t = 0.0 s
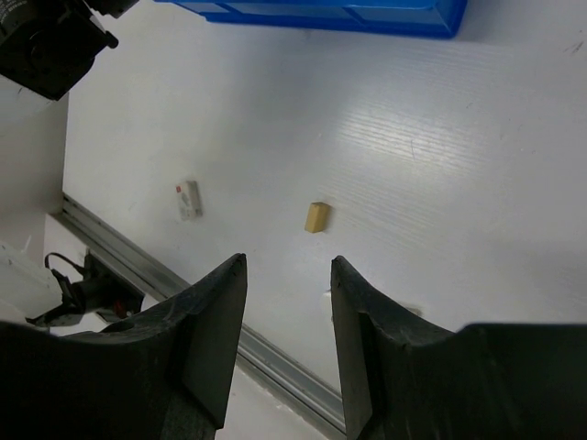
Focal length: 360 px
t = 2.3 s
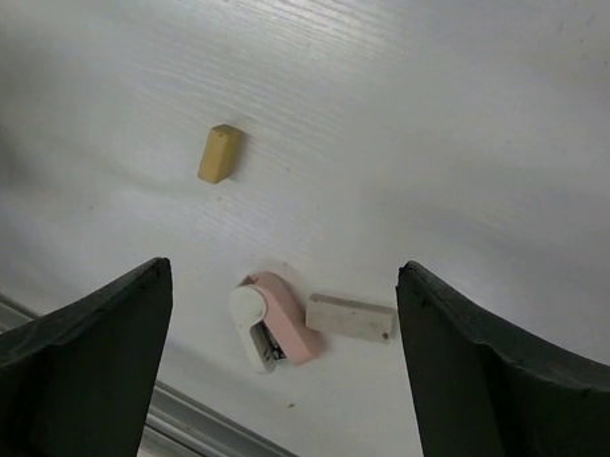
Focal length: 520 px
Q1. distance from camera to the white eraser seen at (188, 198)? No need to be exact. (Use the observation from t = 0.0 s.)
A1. About 21 in.

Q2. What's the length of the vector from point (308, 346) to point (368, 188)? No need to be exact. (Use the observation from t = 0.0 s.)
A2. Close to 8 in.

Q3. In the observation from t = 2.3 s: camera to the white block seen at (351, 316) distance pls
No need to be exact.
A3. About 13 in from the camera.

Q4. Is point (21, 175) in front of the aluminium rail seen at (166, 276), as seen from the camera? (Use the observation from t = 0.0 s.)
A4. no

